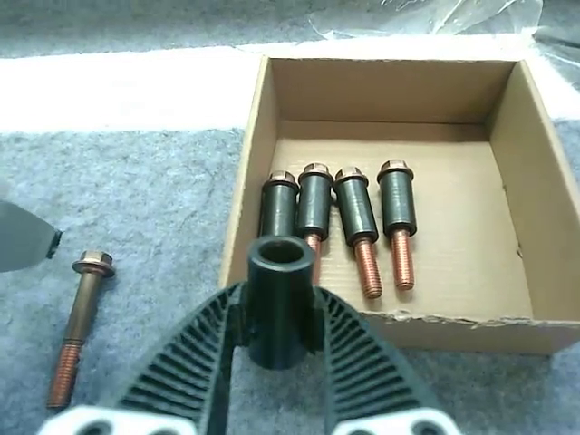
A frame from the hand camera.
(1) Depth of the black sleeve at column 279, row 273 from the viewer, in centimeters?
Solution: About 10.4 cm
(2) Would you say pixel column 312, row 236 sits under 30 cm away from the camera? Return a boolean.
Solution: True
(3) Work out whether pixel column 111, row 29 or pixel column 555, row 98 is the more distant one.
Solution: Pixel column 111, row 29
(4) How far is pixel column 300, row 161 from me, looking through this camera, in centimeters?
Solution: About 26.0 cm
